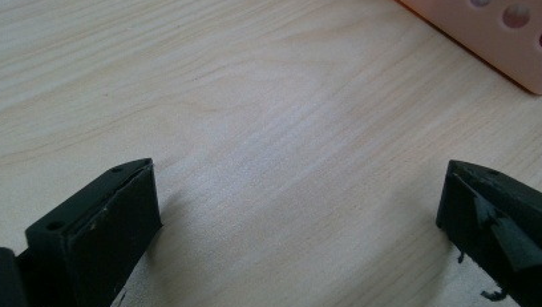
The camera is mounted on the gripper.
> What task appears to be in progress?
No clear task; the gripper is open and empty
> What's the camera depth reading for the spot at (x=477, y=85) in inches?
Around 6.5 inches.
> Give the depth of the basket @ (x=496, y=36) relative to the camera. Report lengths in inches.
The depth is 6.1 inches.
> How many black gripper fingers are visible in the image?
Two
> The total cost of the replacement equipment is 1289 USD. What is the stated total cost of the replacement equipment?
1289 USD
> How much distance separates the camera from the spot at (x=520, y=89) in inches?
Its depth is about 6.5 inches.
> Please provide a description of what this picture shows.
Two black gripper fingers are held open above a light wood-grain surface, with part of a pinkish-orange perforated object in the upper right corner.
